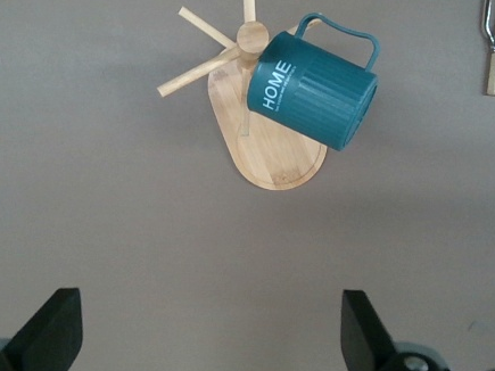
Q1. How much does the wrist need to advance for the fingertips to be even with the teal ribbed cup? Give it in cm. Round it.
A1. Ignoring sideways offset, the teal ribbed cup is ahead of the fingertips along the tool axis by 22 cm.

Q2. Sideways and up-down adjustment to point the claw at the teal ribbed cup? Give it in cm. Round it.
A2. Centering the claw on the teal ribbed cup means moving it 7 cm to the right and 9 cm up.

